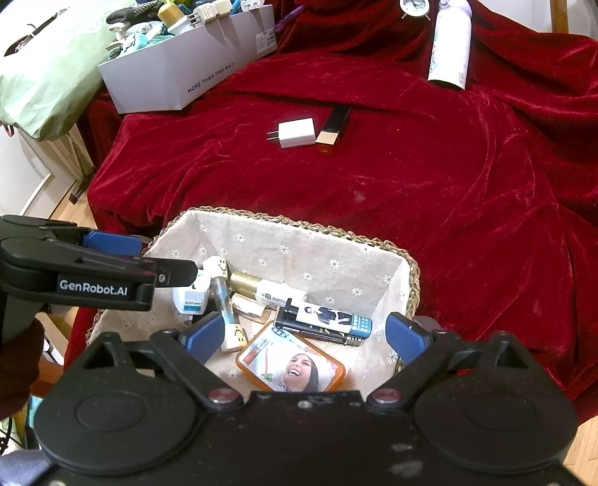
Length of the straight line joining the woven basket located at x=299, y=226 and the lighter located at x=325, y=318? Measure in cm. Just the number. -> 8
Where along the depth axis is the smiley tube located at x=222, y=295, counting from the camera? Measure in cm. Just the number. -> 26
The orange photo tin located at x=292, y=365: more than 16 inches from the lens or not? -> no
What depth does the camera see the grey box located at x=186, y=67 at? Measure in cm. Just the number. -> 32
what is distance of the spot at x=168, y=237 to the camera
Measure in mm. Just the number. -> 250
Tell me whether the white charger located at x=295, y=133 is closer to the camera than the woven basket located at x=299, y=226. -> no
